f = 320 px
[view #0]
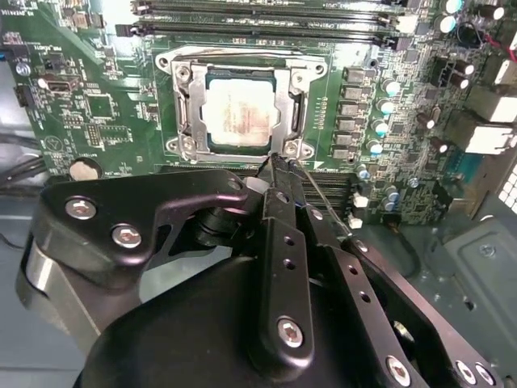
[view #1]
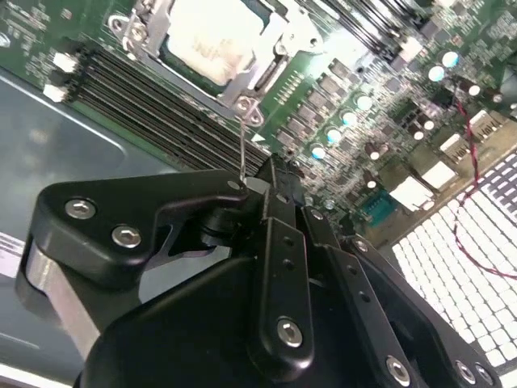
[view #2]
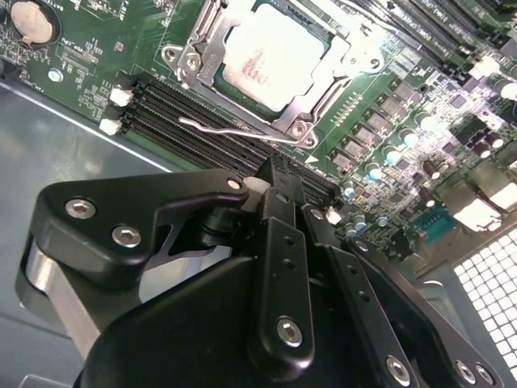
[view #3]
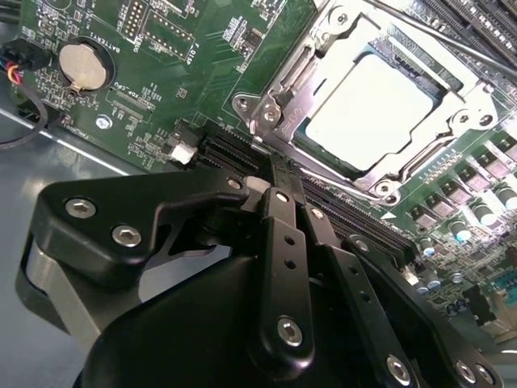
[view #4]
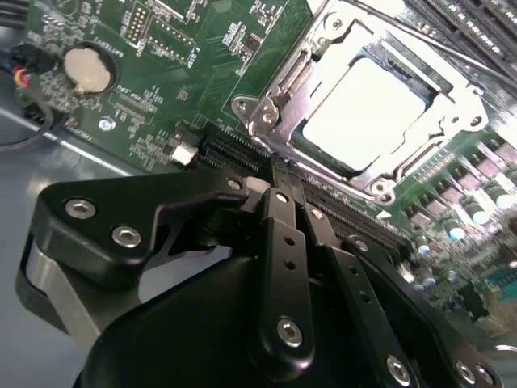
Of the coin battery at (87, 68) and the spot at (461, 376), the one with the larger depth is the coin battery at (87, 68).
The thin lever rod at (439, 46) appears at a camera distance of 0.128 m.
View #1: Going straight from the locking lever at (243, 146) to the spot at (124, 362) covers 0.172 m.
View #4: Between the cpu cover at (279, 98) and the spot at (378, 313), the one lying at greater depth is the cpu cover at (279, 98).
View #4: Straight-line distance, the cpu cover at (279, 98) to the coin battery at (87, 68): 0.085 m.
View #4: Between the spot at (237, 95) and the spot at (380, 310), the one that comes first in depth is the spot at (380, 310).
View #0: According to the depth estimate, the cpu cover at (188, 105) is 0.201 m from the camera.
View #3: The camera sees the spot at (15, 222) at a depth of 0.196 m.
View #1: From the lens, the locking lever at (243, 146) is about 0.212 m away.
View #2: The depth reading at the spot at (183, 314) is 0.064 m.
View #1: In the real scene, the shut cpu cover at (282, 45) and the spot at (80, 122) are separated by 0.133 m, point to point.
